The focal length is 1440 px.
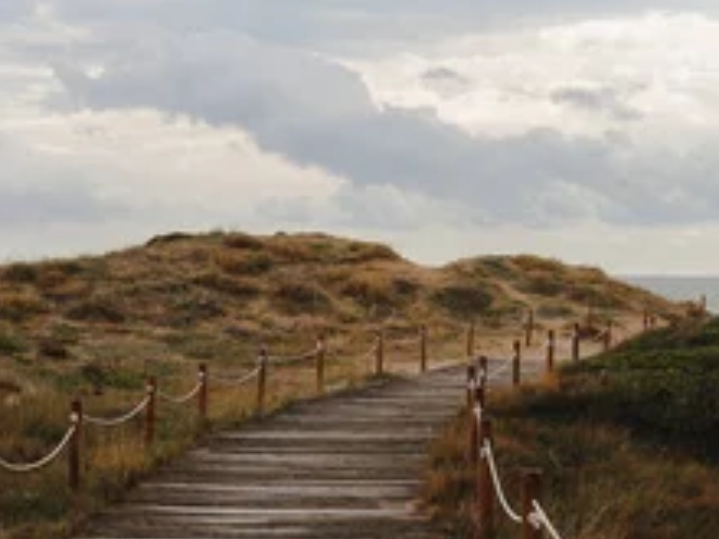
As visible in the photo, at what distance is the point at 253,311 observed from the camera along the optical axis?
1763 inches

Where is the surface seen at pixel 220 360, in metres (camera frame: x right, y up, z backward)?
(-3.17, -2.11, -33.66)

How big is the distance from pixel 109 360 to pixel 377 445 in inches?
506

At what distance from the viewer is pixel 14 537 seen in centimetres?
1286

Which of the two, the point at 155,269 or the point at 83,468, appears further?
the point at 155,269

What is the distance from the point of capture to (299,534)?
45.0 ft

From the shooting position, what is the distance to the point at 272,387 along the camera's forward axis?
27.0m

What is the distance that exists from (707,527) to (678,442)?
462 centimetres

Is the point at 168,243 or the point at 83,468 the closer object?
the point at 83,468

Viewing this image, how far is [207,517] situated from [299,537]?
1.26 meters

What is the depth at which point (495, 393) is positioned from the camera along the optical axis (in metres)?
21.2

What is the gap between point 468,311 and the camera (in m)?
48.5

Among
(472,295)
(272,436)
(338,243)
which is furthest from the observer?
(338,243)

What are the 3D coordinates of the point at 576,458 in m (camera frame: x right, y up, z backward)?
(2.57, -2.24, -16.92)

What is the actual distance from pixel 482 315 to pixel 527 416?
28.9 metres

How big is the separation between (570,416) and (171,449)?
536 cm

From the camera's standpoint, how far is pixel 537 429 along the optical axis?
18291 millimetres

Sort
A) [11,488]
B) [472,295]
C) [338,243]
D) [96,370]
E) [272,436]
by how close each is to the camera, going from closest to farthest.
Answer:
1. [11,488]
2. [272,436]
3. [96,370]
4. [472,295]
5. [338,243]

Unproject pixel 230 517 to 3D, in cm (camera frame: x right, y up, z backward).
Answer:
(-126, -245, -1443)

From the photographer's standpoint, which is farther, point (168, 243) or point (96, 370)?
point (168, 243)

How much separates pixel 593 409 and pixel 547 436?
5.74 ft

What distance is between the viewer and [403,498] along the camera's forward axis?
50.9 feet

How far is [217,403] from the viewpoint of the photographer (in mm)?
22525
